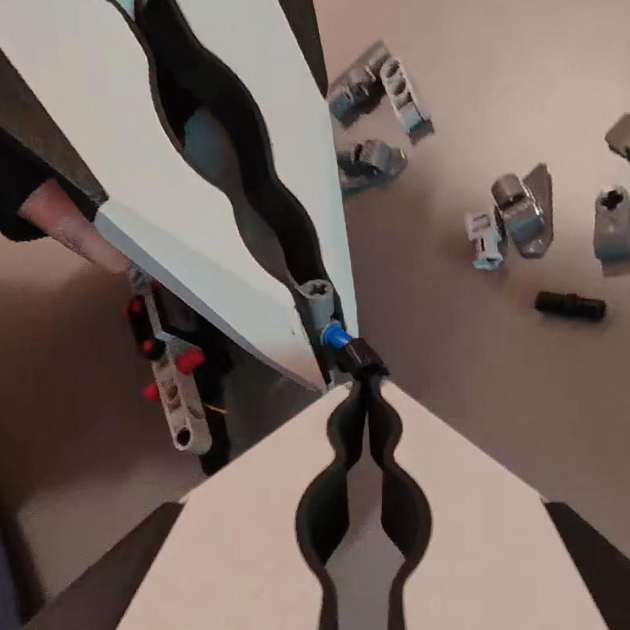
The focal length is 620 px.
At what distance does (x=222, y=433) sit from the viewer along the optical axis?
0.19m

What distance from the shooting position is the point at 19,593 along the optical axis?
24.3cm

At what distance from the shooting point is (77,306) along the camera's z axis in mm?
286

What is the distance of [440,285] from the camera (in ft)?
0.58

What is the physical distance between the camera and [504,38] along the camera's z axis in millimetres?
195

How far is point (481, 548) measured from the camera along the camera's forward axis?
79mm

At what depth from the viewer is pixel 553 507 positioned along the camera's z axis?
87mm

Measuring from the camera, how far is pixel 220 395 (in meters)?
0.21
